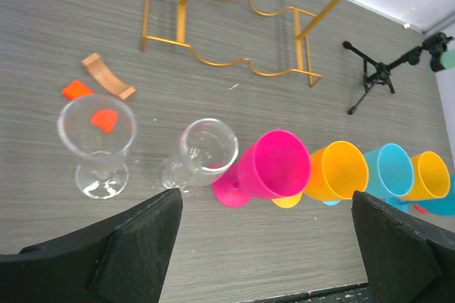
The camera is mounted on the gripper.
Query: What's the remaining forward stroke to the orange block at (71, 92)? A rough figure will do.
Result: 0.25 metres
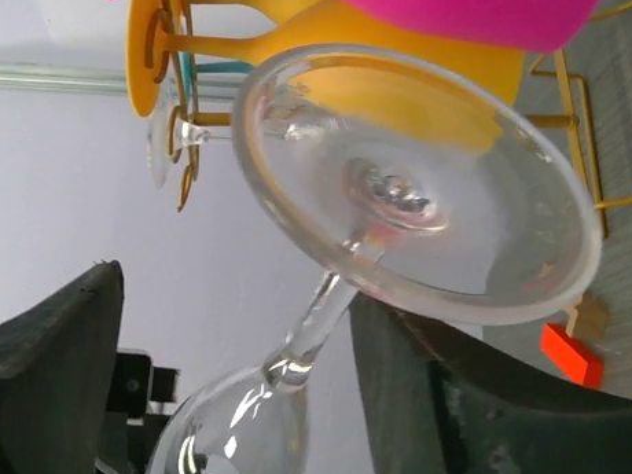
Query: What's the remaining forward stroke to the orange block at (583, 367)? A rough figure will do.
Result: 0.12 metres
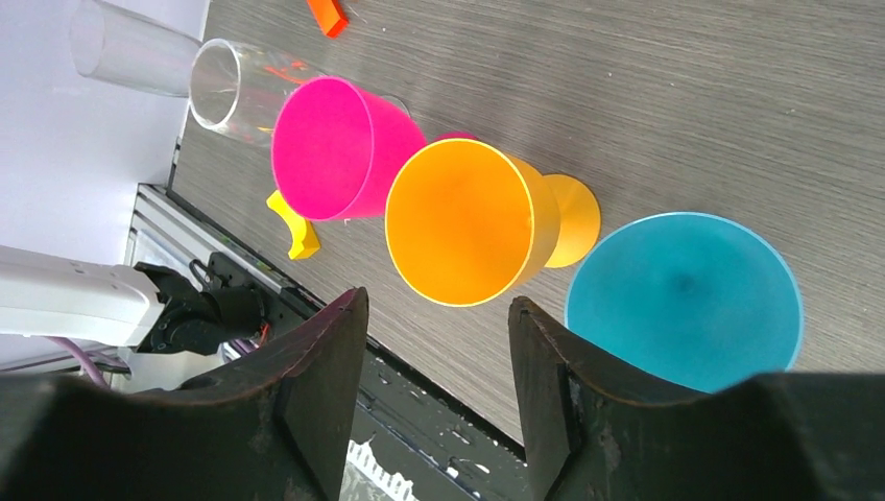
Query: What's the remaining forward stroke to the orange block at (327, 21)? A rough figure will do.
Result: 0.39 metres
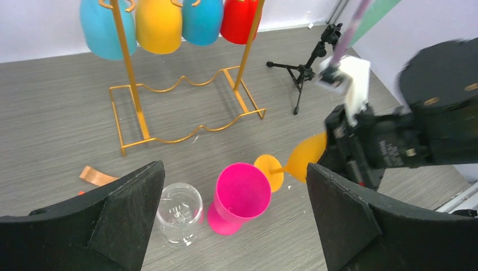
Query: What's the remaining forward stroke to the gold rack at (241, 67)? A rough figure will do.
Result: 0.38 metres
